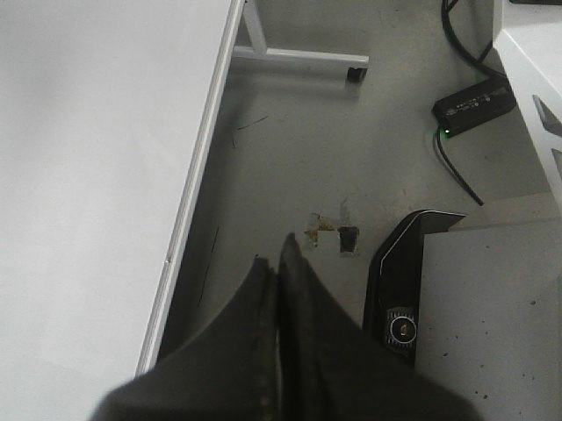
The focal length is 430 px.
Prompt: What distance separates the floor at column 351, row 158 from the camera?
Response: 111.3cm

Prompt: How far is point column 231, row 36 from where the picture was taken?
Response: 47.2cm

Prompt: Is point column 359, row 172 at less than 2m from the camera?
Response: yes

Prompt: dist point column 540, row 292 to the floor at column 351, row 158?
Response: 66.7cm

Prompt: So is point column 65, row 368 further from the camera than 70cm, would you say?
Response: no

